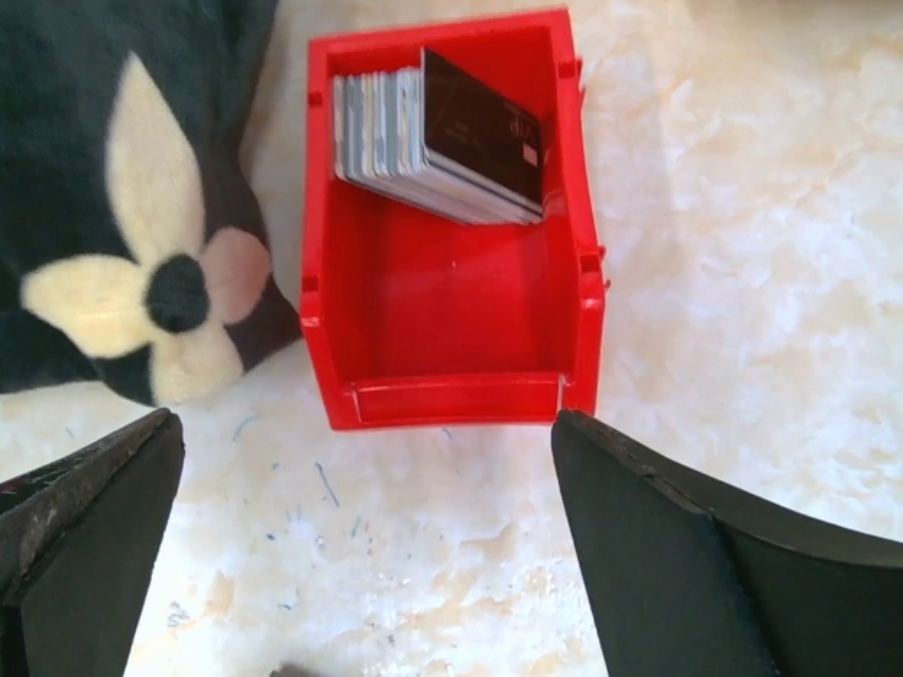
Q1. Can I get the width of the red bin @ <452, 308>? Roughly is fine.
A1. roughly 12cm

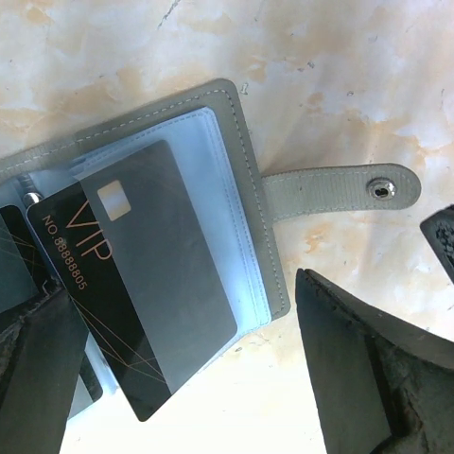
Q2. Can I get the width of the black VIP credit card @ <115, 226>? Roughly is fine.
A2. roughly 5cm

